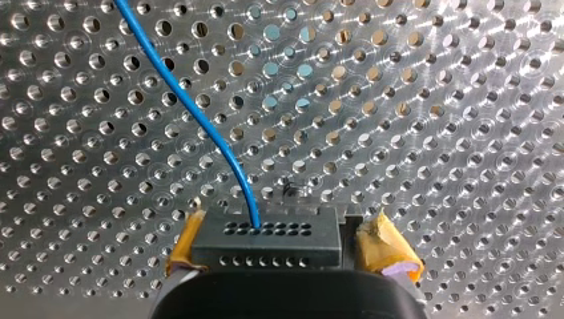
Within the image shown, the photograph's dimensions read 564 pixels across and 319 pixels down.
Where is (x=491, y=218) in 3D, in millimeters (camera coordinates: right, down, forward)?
(141, 33, 273)

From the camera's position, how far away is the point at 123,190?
0.268m

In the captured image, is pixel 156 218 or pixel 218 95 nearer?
pixel 218 95

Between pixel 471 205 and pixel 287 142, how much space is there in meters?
0.130

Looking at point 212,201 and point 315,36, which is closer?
point 315,36

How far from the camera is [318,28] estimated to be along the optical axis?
0.735ft

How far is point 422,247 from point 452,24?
14.8cm

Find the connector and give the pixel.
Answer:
[269, 238]

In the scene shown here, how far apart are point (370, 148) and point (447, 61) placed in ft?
0.216

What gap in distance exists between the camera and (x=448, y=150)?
0.828 ft

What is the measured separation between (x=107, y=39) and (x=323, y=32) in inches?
4.84

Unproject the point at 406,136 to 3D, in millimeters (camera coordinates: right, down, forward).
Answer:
(76, -21, 249)

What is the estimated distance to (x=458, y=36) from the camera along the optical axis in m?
0.225

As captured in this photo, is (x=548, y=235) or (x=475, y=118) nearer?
(x=475, y=118)

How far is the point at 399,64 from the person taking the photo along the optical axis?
0.758ft

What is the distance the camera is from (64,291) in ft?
1.005

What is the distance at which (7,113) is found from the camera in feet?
0.811

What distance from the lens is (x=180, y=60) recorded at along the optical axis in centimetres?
23.2
